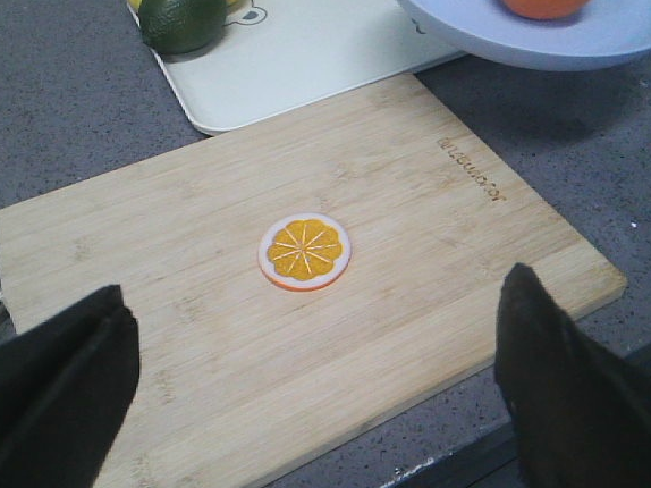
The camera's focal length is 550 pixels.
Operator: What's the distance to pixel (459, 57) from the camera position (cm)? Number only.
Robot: 48.5
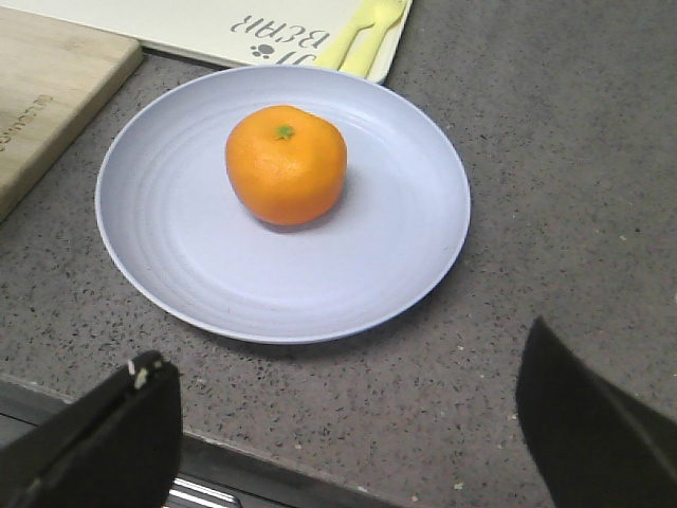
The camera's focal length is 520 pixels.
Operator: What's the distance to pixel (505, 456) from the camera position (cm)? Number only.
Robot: 26.0
